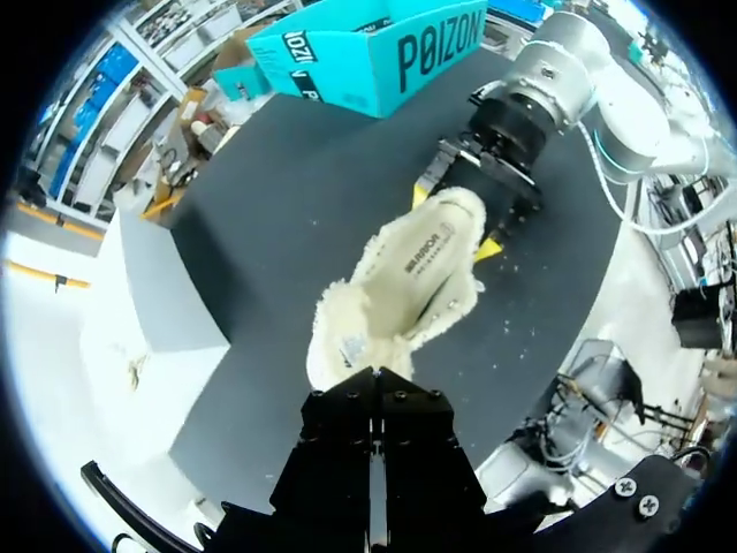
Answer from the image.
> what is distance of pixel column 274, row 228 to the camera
around 308 mm
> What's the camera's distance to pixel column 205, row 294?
around 310 mm
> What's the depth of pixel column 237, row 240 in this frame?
around 315 mm
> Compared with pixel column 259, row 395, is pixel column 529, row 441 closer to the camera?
no
